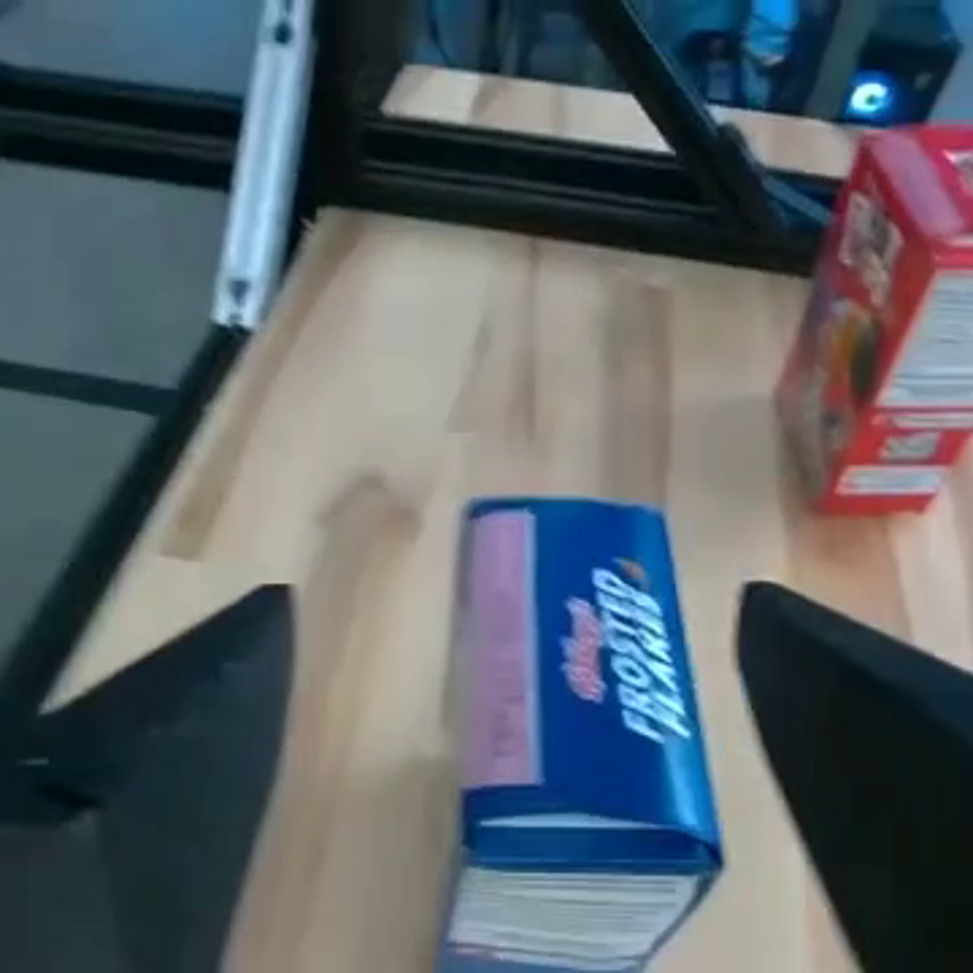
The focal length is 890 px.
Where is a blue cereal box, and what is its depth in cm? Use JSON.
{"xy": [587, 866], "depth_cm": 13.4}
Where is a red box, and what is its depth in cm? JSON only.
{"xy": [941, 268], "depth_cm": 25.5}
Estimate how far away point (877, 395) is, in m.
0.293
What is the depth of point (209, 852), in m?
0.079
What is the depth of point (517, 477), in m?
0.347
